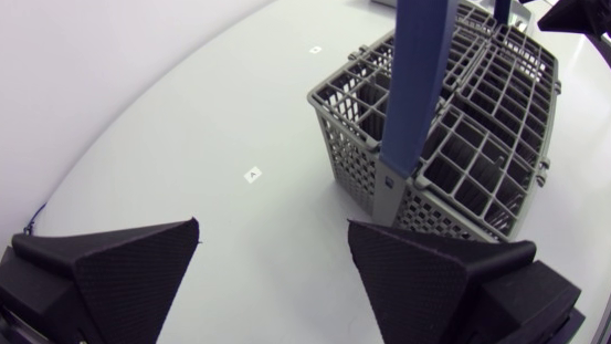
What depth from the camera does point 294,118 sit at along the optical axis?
31.1 centimetres

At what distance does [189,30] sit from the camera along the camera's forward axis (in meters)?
0.449

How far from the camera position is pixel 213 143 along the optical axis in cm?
32.0

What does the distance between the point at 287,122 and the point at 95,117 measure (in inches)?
17.68

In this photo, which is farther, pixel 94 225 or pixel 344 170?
pixel 94 225

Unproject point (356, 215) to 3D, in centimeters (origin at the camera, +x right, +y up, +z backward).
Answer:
(4.9, -4.1, -23.6)

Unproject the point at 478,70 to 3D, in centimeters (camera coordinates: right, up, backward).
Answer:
(13.2, 7.2, -14.2)

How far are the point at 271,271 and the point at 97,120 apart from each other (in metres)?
0.507

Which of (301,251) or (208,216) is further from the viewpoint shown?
(208,216)

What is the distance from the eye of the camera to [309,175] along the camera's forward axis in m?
0.267

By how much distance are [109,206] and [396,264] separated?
41.6 centimetres

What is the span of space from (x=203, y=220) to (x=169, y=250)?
20.5 cm

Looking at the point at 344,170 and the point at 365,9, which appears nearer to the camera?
the point at 344,170

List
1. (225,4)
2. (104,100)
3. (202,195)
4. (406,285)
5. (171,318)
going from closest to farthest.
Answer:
(406,285) → (171,318) → (202,195) → (104,100) → (225,4)

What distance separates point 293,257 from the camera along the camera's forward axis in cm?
22.7

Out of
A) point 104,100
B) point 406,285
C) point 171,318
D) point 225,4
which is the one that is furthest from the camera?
point 225,4

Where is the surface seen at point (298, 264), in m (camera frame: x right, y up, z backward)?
(-0.005, -0.087, -0.223)

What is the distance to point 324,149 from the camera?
0.917ft

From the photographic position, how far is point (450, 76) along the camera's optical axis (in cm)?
14.1

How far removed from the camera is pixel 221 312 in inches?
8.29

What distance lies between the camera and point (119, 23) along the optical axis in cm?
32.7

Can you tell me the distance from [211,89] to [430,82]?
38.6 cm

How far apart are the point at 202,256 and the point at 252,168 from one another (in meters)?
0.115
